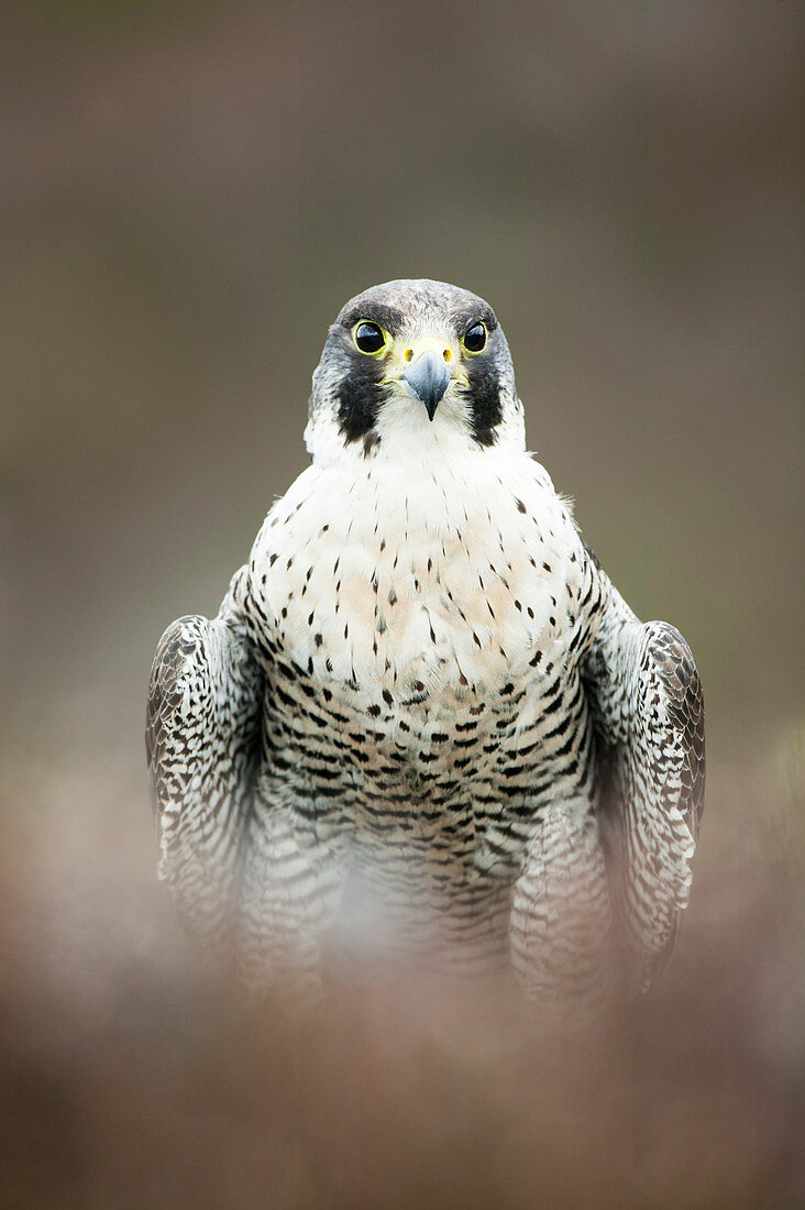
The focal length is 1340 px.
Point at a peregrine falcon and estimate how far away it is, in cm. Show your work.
Location: (428, 696)
Opposite edges: (384, 285), (452, 967)
Apparent span = √((452 - 384)² + (967 - 285)²) = 685 px
True span ≈ 27.5 cm
Distance = focal length · true span / apparent span = 1340 · 27.5 / 685 = 53.8 cm
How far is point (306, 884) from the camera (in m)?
0.560
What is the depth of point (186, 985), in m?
0.435
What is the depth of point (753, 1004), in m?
0.425
